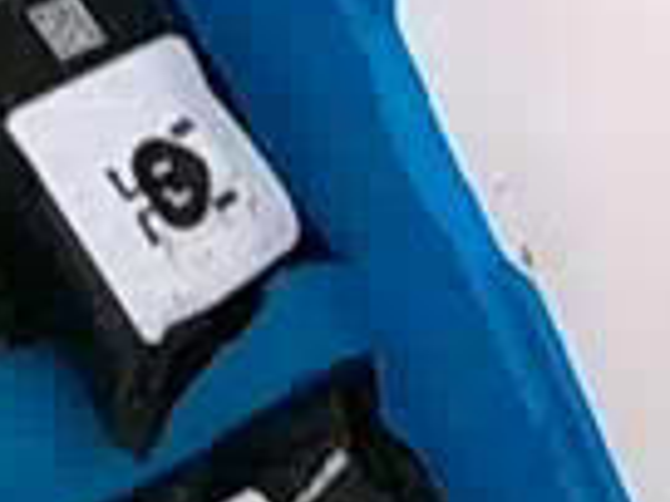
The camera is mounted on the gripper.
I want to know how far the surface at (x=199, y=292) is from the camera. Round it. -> 11 inches or so.
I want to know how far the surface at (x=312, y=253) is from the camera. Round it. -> 13 inches or so.
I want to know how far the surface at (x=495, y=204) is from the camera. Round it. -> 15 inches or so.
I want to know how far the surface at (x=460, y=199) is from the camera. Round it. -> 12 inches or so.
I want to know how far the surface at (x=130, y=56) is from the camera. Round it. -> 11 inches or so.
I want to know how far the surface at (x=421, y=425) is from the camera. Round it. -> 13 inches or so.
